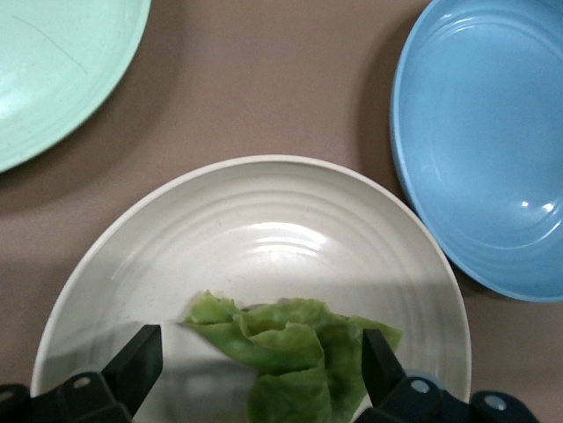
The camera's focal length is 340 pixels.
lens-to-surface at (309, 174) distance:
0.16 meters
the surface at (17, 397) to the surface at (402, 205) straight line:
0.16 meters
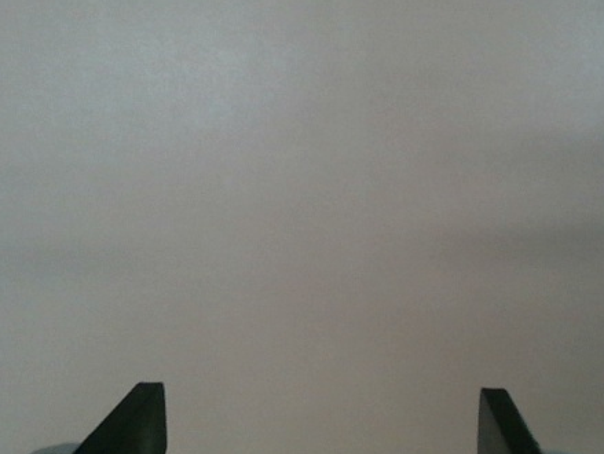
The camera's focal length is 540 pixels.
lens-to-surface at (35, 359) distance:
0.65 meters
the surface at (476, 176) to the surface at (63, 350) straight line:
0.50 meters
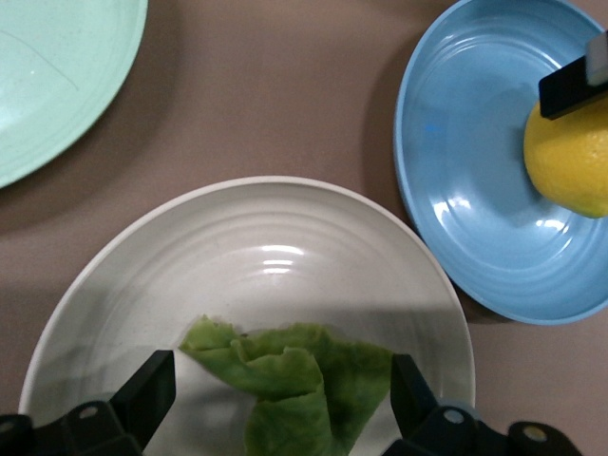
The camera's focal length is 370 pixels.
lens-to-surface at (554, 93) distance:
0.18 meters
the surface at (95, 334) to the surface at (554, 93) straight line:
0.24 meters
